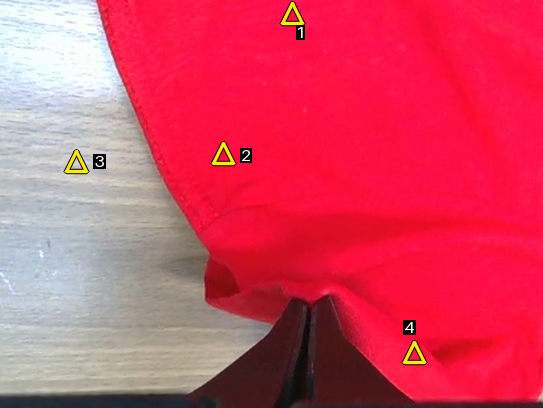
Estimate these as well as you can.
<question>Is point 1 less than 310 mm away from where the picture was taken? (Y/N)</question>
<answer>Y.</answer>
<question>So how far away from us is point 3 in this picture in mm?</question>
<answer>About 190 mm.</answer>
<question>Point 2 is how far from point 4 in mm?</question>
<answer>About 115 mm.</answer>
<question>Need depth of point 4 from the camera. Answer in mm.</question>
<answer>About 214 mm.</answer>
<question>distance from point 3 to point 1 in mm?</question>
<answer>About 92 mm.</answer>
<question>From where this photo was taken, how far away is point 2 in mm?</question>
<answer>About 195 mm.</answer>
